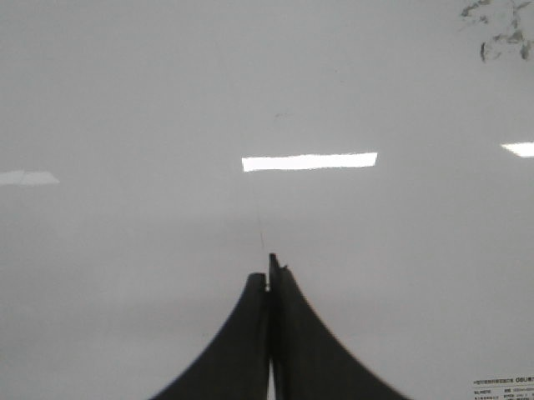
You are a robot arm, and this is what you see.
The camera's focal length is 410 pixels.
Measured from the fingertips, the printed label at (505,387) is 265 mm away.
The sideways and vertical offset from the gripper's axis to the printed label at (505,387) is 166 mm to the right and 162 mm down.
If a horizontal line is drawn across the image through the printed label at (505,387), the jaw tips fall above it.
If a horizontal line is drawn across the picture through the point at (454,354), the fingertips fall above it.
